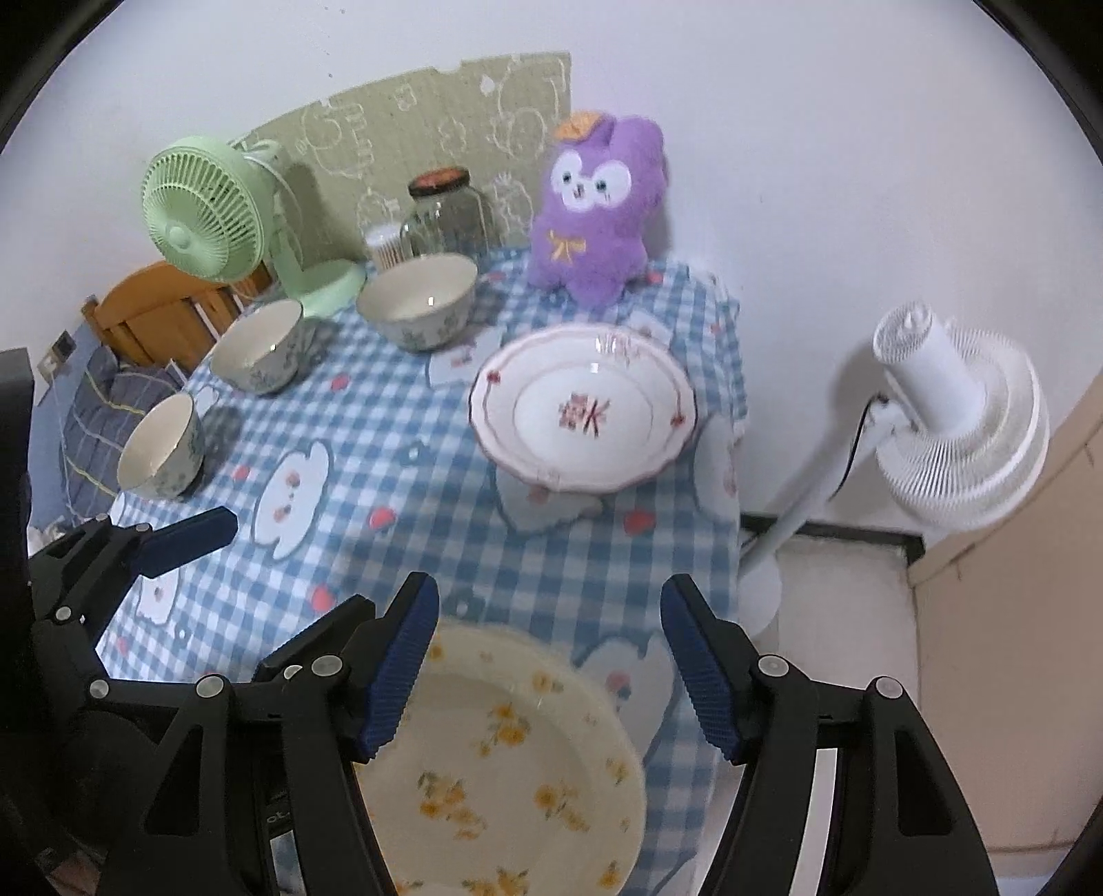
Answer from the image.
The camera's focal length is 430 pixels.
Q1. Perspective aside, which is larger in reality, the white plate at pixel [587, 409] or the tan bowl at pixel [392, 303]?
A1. the white plate

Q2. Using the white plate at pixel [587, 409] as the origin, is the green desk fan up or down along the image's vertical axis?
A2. up

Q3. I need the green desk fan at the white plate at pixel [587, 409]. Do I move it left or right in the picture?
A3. right

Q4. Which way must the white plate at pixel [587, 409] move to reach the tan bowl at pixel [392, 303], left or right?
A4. left

